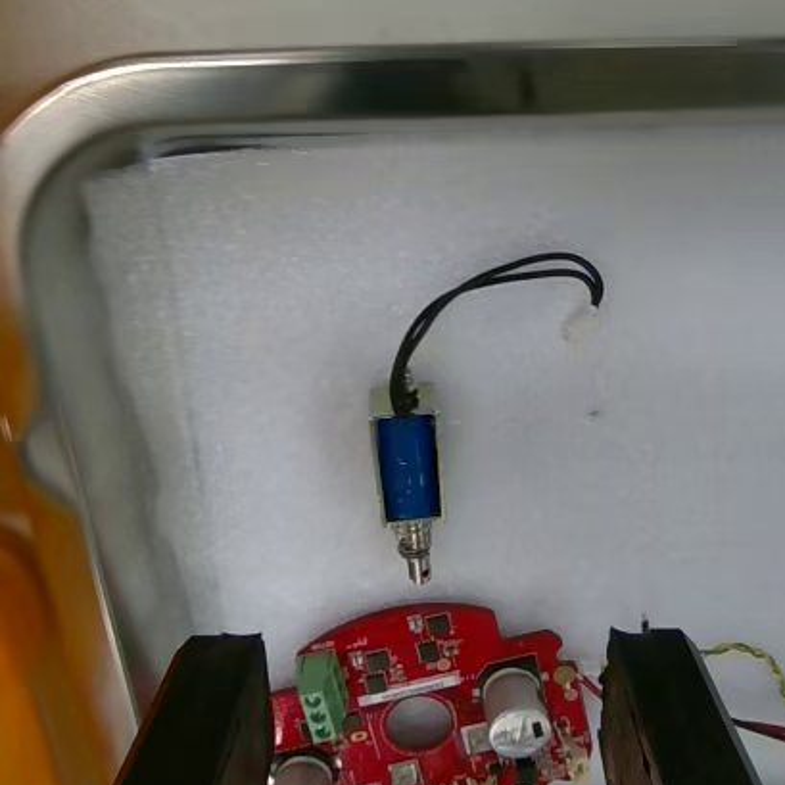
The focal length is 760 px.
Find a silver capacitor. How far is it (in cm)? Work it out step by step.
Pixel: (517, 713)
Opposite edges: (488, 719), (544, 706)
Apparent span = √((544 - 488)² + (719 - 706)²) = 57 px
Real span ≈ 1.5 cm
Distance from the camera = focal length × real span / apparent span = 760 × 1.5 / 57 = 20.0 cm
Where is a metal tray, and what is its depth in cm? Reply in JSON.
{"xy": [85, 440], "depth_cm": 15.0}
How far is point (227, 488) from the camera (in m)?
0.18
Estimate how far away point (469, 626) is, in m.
0.20
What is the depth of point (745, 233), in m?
0.17
